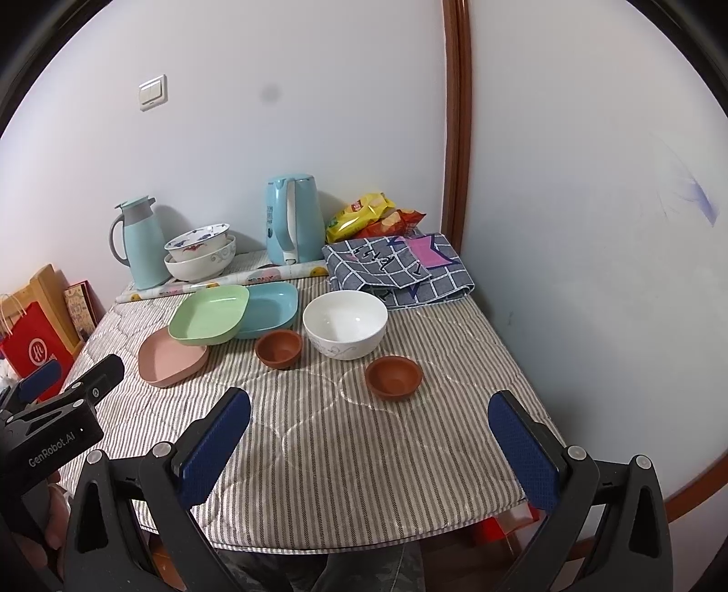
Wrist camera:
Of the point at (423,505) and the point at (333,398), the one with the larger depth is the point at (333,398).
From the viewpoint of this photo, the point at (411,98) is 574 mm away.
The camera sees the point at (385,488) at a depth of 260 mm.
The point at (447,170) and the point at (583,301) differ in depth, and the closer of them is the point at (583,301).
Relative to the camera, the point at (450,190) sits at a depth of 713 mm.
